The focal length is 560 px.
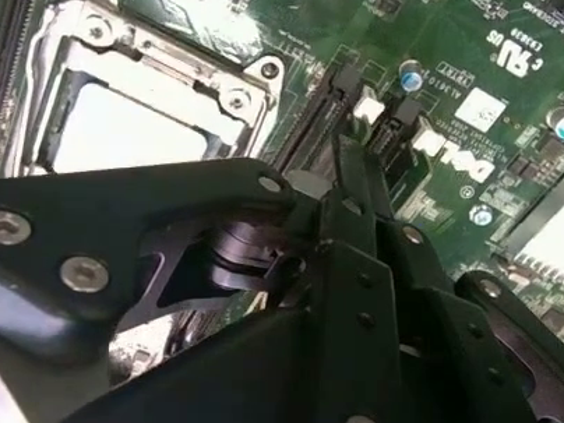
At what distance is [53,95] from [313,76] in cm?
8.3

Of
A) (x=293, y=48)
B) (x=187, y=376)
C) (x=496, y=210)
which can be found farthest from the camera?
(x=496, y=210)

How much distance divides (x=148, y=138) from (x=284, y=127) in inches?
1.75

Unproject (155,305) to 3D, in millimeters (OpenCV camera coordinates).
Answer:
(-23, 17, 102)

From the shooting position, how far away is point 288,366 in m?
0.081

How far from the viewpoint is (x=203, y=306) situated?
0.366 ft

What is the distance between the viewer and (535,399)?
103mm

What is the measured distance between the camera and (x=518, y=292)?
22.2cm

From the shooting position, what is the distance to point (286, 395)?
7.6cm

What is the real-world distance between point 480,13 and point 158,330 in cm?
17.8

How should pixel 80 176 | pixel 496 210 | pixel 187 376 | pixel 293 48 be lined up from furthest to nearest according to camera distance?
1. pixel 496 210
2. pixel 293 48
3. pixel 80 176
4. pixel 187 376

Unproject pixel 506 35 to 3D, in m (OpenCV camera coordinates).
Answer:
(0.068, -0.054, 0.164)

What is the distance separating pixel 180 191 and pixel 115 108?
0.285 feet

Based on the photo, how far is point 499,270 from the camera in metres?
0.215

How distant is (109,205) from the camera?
0.297 feet

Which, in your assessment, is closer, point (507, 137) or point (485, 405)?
point (485, 405)

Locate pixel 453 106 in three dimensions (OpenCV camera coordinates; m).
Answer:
(0.056, -0.034, 0.178)

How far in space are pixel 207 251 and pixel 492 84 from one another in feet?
0.369

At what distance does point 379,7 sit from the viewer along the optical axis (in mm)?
161

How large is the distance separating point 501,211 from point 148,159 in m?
0.127

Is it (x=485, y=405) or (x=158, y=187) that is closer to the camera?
(x=485, y=405)

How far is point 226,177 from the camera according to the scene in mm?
114

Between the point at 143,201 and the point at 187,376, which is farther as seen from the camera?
the point at 143,201
